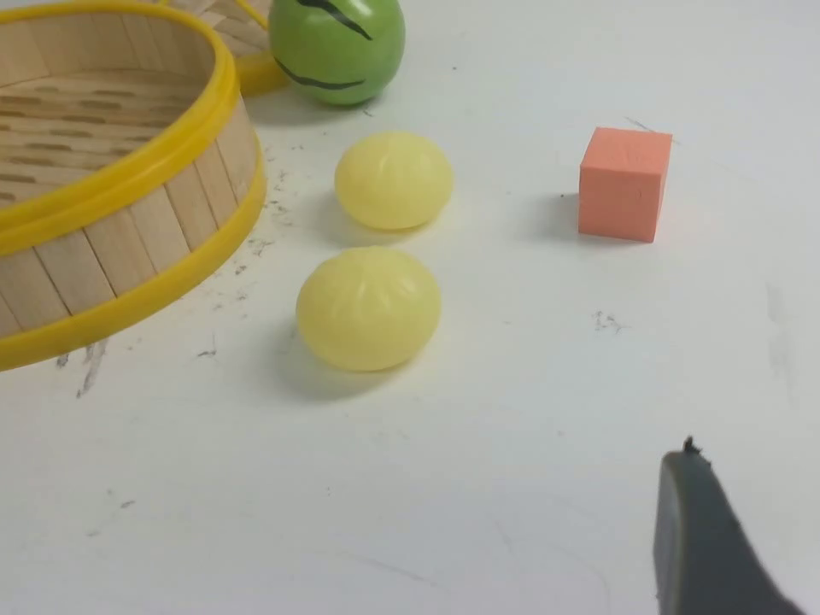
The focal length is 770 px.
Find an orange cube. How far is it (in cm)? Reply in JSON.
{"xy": [623, 183], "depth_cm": 33.0}
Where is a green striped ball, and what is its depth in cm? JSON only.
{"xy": [336, 46], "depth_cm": 40.4}
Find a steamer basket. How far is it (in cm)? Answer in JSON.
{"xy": [118, 248], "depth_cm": 30.9}
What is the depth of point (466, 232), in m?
0.358
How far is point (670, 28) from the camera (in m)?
0.487
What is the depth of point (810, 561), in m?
0.241
